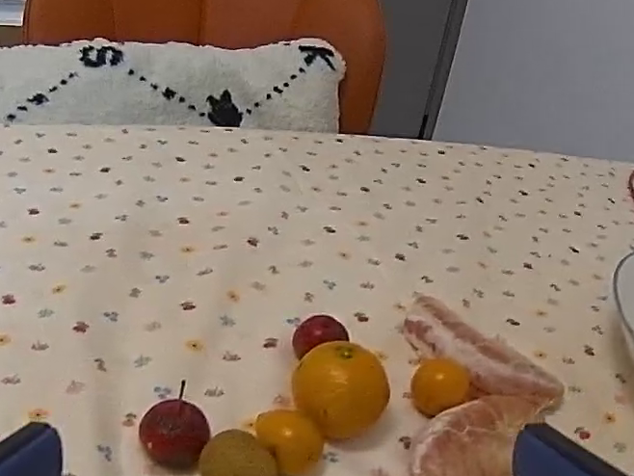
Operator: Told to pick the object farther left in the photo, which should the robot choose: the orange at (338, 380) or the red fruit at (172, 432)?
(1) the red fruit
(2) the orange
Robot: 1
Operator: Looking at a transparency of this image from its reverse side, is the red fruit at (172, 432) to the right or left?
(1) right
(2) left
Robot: 1
